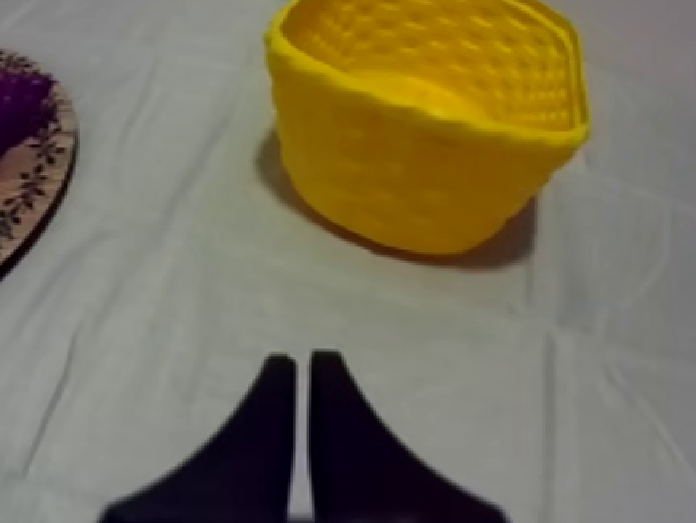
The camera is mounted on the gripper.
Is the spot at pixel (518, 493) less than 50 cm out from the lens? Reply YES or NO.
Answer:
YES
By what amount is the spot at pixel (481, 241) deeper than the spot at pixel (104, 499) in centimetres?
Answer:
Around 12.5 cm
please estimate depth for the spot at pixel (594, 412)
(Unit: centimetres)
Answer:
Around 31.7 cm
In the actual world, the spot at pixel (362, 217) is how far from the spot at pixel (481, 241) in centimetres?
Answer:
Around 7.5 cm
